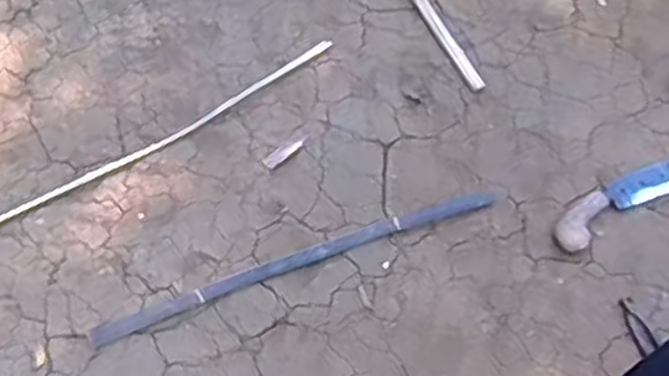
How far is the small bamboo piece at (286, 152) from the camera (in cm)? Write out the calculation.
Endpoints: (264, 167), (305, 140)
Real span ≈ 10.8 cm
Apparent span = √((305 − 264)² + (167 − 140)²) = 49 px
Focal length ≈ 780 px
Distance from the camera = focal length × real span ÷ apparent span = 780 × 10.8 ÷ 49 = 171.9 cm
